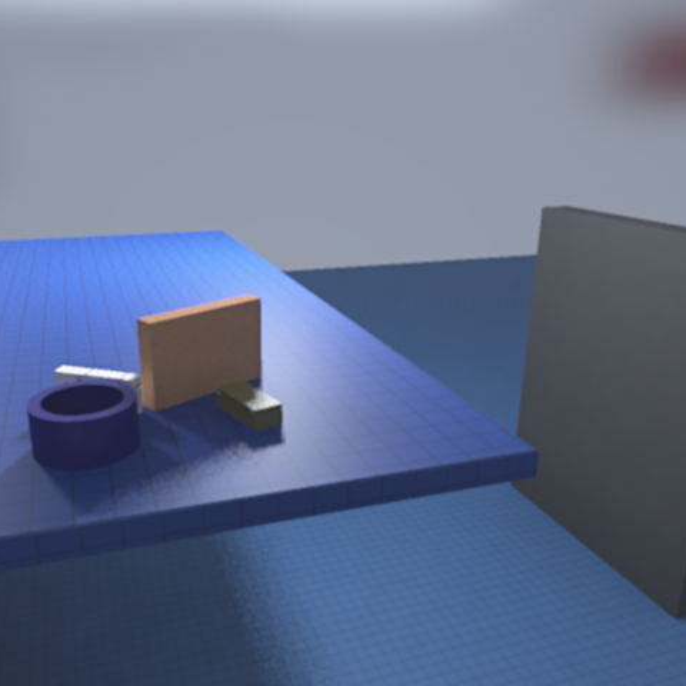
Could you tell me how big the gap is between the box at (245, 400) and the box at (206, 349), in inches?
About 1.3 inches.
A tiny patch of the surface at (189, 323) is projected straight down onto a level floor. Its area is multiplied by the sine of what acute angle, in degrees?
About 1°.
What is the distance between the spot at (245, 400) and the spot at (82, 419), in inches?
About 6.7 inches.
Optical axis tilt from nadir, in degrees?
About 72°.
